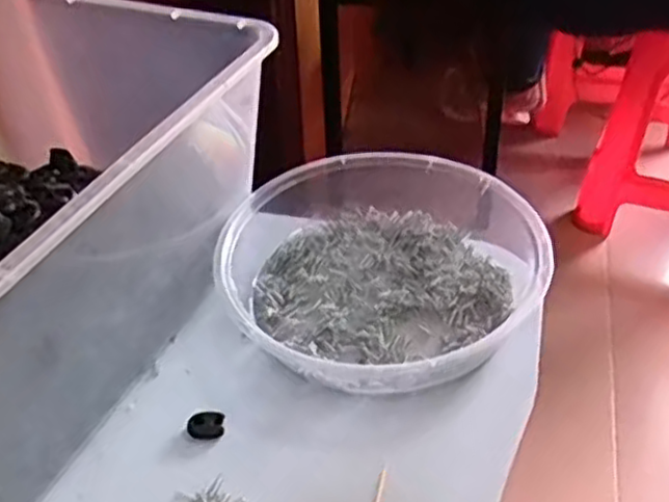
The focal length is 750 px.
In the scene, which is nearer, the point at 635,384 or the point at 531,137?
the point at 635,384

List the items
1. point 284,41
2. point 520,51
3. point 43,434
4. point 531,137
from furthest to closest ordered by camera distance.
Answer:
point 531,137 > point 520,51 > point 284,41 > point 43,434

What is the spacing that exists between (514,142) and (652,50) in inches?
30.03

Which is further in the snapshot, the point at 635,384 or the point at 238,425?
the point at 635,384

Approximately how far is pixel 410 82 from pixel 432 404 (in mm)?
1606

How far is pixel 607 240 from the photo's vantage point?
1753 mm

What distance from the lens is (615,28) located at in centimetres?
157.2

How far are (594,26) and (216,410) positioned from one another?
144.5 cm

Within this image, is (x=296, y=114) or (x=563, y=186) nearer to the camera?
(x=296, y=114)

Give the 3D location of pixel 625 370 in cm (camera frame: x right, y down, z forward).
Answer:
(70.4, 28.9, 181.3)

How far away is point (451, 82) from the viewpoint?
1873 mm

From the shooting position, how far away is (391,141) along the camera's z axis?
2.021 m

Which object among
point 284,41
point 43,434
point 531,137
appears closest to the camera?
point 43,434

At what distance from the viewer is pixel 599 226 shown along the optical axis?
1764 millimetres

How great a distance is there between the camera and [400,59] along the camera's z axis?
6.073 ft

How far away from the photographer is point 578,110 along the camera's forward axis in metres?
2.089

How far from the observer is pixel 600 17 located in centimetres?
154.4

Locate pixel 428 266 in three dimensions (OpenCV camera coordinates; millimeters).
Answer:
(58, 10, 466)

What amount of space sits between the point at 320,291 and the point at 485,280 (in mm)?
99

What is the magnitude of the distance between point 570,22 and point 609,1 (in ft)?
0.357

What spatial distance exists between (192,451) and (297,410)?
2.25 inches

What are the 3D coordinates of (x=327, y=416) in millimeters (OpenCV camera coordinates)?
(-3, 85, 389)

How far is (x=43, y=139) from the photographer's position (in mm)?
588
